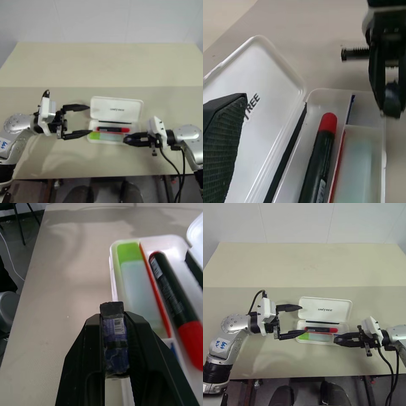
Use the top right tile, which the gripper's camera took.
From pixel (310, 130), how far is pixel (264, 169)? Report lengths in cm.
6.9 cm
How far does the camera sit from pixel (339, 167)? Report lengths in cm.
22.4 cm
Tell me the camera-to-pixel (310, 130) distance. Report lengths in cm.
27.3 cm
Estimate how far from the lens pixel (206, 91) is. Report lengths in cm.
21.1 cm
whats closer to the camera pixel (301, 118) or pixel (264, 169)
pixel (264, 169)
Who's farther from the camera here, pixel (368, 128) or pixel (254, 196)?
pixel (368, 128)
